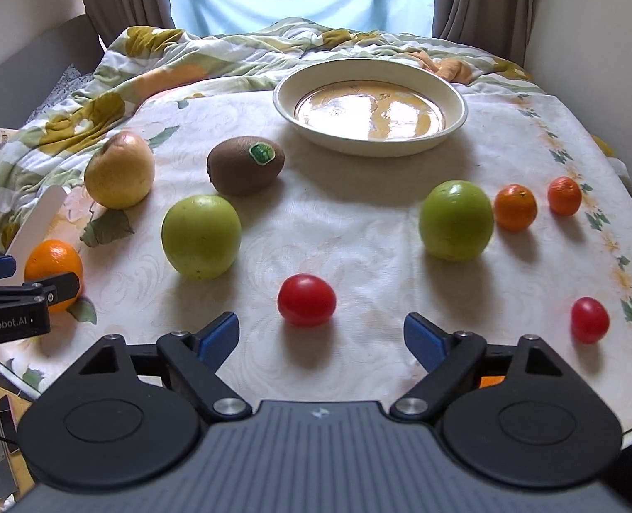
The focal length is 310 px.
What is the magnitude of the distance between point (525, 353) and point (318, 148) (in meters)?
0.246

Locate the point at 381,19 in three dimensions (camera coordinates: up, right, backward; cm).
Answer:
(114.1, 31.6, -114.8)

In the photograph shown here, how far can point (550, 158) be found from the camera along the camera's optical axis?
261 mm

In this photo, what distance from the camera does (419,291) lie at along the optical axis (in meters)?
0.188

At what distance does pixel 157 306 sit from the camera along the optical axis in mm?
192

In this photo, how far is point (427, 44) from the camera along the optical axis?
933mm

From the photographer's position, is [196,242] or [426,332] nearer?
[426,332]

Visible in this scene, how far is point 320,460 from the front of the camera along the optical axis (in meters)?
0.044

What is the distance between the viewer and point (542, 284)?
18.1 centimetres

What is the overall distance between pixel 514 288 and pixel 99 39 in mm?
1912

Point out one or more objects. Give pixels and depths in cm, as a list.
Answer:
- floral cloth (357, 253): 20.7 cm
- kiwi (246, 166): 22.0 cm
- empty cream bowl (371, 107): 30.6 cm
- red tomato (307, 299): 16.6 cm

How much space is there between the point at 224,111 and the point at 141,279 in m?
0.234

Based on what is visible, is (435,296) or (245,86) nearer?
(435,296)

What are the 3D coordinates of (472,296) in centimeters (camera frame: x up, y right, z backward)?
(-2.7, 10.1, -18.3)

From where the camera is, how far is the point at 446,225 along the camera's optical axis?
0.173m

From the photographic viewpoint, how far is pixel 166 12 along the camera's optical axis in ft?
3.263

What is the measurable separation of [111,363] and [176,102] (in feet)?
1.347

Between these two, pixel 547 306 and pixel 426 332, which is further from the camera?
pixel 547 306
